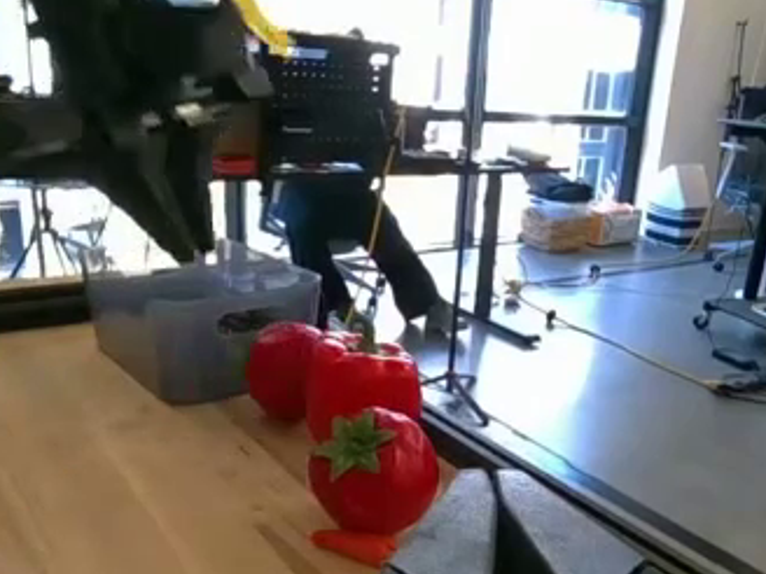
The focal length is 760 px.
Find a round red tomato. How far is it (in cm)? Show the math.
Position in the image: (374, 467)
Edges: (322, 506), (425, 437)
Size in pixels = √((425 − 322)² + (506 − 437)²) = 124 px
Actual size ≈ 6.6 cm
Depth = focal length × actual size ÷ size in pixels = 760 × 6.6 ÷ 124 = 40.5 cm
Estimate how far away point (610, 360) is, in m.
3.316
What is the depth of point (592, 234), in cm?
511.6
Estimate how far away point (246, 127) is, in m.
1.601
